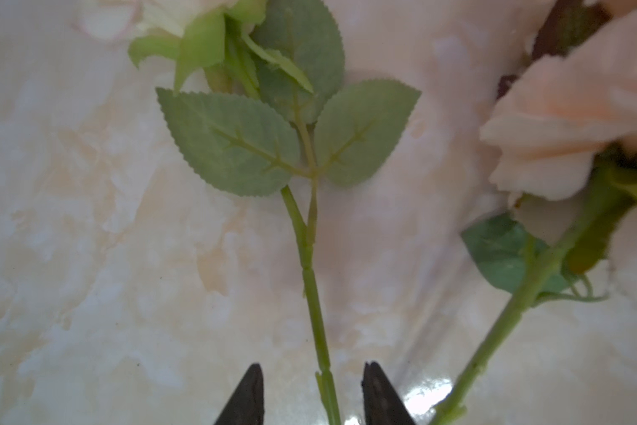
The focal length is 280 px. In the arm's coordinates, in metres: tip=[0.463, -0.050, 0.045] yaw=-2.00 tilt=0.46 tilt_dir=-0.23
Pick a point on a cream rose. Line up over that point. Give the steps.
Cream rose: pixel (632, 88)
Where the gripper would land: (315, 337)
Offset right in the image ~ 0.076 m
Offset up in the image ~ 0.077 m
Image right, in the arm's axes = (cos(yaw), sin(yaw)) = (cos(-2.00), sin(-2.00)) = (-0.416, -0.909)
Image up, in the arm's axes = (-sin(yaw), cos(yaw)) = (0.909, -0.416)
Move = offset right * image right + offset up * image up = 0.076 * (-0.416, -0.909) + 0.077 * (0.909, -0.416) = (0.038, -0.101) m
Target = tip + move = (0.463, -0.050) + (0.038, -0.101) = (0.501, -0.151) m
Length of the move = sqrt(0.038**2 + (-0.101)**2) = 0.108 m
Lined up before moving (within 0.02 m)? 0.108 >= 0.02, so no
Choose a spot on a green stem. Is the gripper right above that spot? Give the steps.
Green stem: pixel (327, 386)
Where the gripper would land: (315, 337)
Offset right in the image ~ 0.004 m
Offset up in the image ~ -0.021 m
Image right, in the arm's axes = (cos(yaw), sin(yaw)) = (cos(-2.00), sin(-2.00)) = (-0.416, -0.909)
Image up, in the arm's axes = (-sin(yaw), cos(yaw)) = (0.909, -0.416)
Move = offset right * image right + offset up * image up = 0.004 * (-0.416, -0.909) + (-0.021) * (0.909, -0.416) = (-0.021, 0.005) m
Target = tip + move = (0.463, -0.050) + (-0.021, 0.005) = (0.442, -0.045) m
Length of the move = sqrt((-0.021)**2 + 0.005**2) = 0.022 m
Lined up (within 0.02 m)? 0.022 >= 0.02, so no
